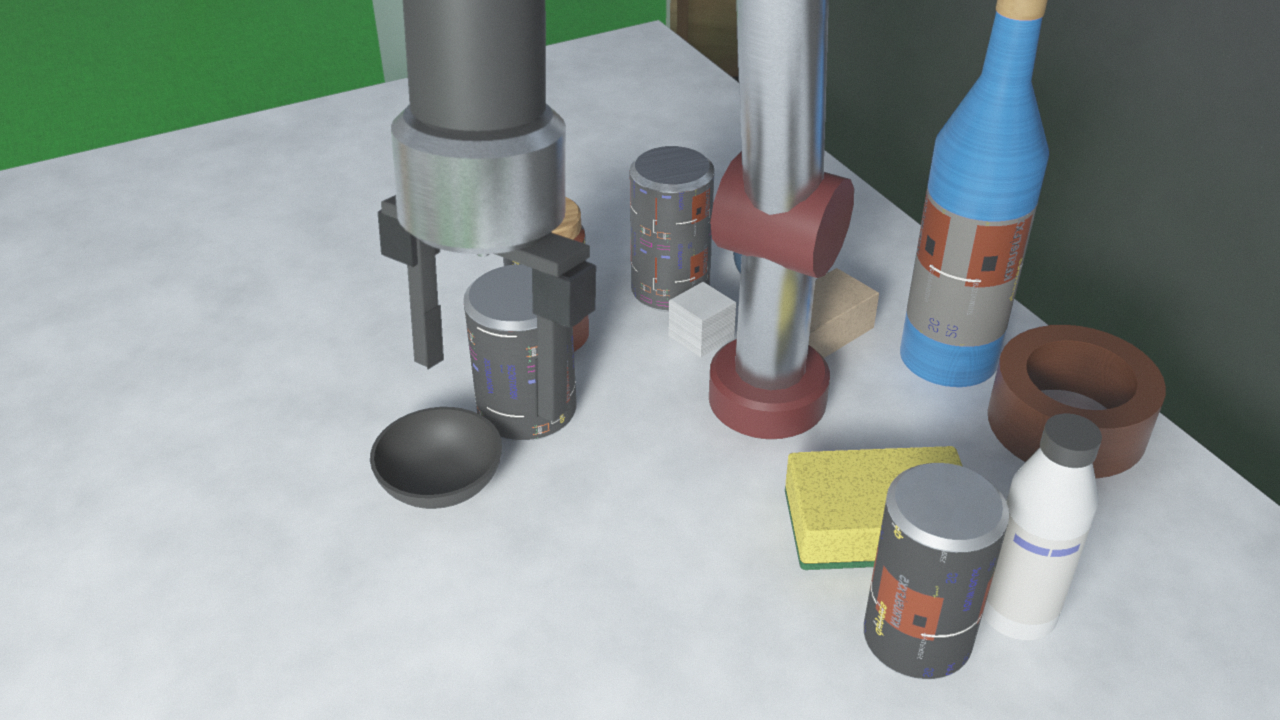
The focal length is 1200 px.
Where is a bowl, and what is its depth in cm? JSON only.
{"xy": [436, 456], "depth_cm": 85.6}
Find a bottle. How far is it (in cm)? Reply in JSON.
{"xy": [1045, 529], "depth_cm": 67.5}
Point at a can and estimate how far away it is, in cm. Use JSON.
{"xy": [933, 569], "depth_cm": 64.9}
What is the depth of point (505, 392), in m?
0.839
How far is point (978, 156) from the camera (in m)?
0.798
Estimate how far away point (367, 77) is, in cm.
326.1
